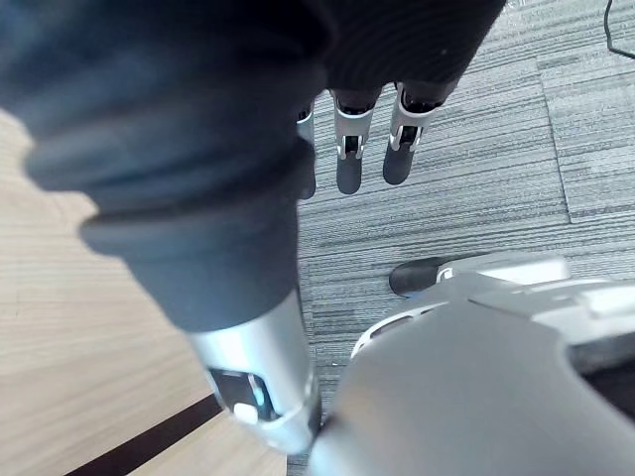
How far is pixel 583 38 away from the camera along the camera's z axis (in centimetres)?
52.2

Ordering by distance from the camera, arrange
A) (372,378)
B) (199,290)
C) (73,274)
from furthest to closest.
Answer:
(73,274)
(372,378)
(199,290)

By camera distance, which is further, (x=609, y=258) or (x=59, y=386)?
(x=609, y=258)

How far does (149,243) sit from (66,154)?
18mm

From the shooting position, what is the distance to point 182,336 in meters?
0.416

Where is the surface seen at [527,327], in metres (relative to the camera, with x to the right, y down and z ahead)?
(0.048, 0.017, 0.066)

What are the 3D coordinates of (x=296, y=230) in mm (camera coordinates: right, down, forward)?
(-3, -4, 67)

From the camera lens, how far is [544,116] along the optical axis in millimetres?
534

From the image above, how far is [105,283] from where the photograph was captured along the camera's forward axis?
1.067 ft

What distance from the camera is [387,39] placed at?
6.3cm

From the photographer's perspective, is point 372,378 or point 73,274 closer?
point 372,378

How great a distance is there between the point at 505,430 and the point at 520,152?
63.1 centimetres

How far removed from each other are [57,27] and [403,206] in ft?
1.978

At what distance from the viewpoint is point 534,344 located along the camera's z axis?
2.39 inches

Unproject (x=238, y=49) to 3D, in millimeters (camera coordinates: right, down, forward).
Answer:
(-10, -29, 43)

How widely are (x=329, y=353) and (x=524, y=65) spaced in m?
0.657

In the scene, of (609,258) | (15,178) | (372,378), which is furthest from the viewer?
(609,258)

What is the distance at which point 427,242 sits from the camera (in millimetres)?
577

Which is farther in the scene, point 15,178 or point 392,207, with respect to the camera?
point 392,207

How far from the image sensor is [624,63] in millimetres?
499

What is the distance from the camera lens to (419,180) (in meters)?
0.591

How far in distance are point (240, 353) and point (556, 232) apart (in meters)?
0.630
